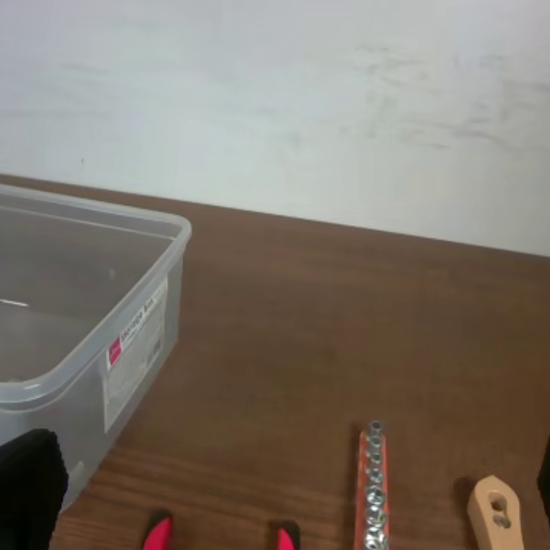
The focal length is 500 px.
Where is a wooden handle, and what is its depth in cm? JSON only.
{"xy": [495, 504], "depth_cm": 28.2}
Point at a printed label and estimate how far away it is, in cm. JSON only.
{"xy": [132, 351], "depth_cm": 27.9}
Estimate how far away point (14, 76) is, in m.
0.594
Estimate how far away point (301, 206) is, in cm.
62.6
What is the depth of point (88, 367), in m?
0.230
